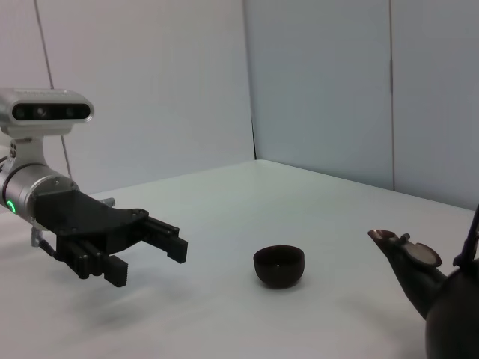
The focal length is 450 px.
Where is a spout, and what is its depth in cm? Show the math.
Location: (413, 262)
Edge pixels: (395, 275), (434, 251)
Apparent size = sqrt((434 - 395)^2 + (275 - 251)^2) = 46 px
Real size ≈ 3.0 cm
Distance from the camera = focal length * real size / apparent size = 450 * 3.0 / 46 = 29.3 cm
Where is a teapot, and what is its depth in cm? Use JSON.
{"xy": [446, 301], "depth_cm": 26.6}
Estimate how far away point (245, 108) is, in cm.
99.2
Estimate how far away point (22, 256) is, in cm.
57.9
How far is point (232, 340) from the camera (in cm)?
36.6
